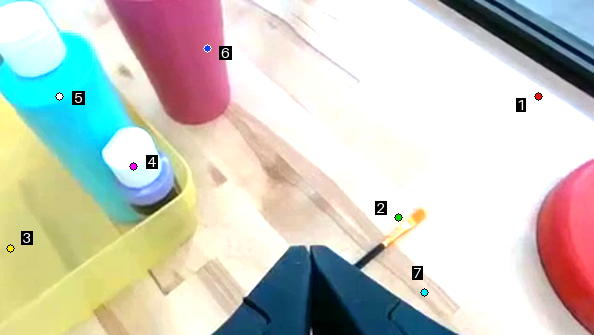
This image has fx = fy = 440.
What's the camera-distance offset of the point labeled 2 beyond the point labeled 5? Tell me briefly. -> Around 11.6 cm, I think.
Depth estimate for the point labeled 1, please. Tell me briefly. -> I'd say 37.5 cm.
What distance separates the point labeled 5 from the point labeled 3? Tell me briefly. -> roughly 17.2 cm
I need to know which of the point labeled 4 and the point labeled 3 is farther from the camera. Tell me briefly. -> Probably the point labeled 3.
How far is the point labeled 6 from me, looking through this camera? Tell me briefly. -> Depth: 30.8 cm.
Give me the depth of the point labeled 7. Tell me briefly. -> Roughly 29.1 cm.
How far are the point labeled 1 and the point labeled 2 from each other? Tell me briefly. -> Looks like 16.6 cm.
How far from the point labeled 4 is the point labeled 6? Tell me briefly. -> Estimated: 11.9 cm.
